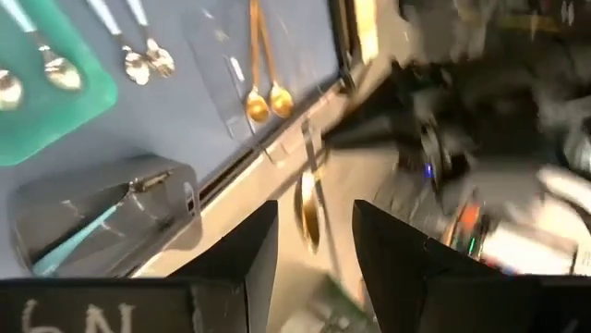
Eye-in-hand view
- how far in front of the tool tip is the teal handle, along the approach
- 20.4cm
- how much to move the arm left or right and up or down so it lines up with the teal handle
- 31.0cm to the left; 18.7cm down
